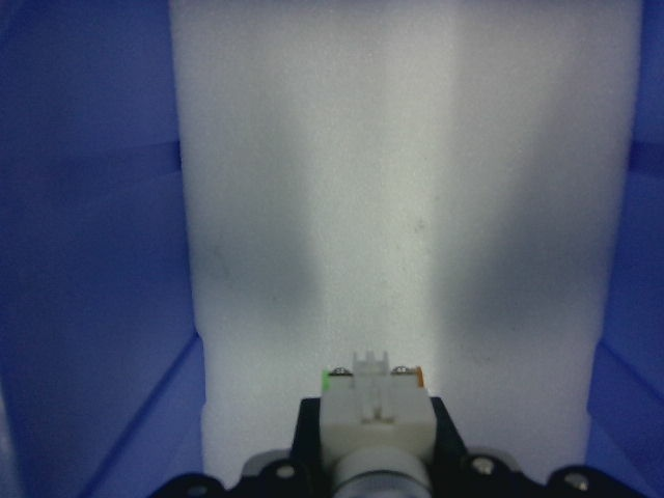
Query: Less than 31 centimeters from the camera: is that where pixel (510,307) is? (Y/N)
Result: Y
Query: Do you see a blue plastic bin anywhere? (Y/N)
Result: Y
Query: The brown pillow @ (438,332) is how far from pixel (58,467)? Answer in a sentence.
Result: I can't spot any brown pillow.
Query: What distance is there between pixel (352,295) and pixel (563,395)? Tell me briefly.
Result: Approximately 11.2 centimeters.
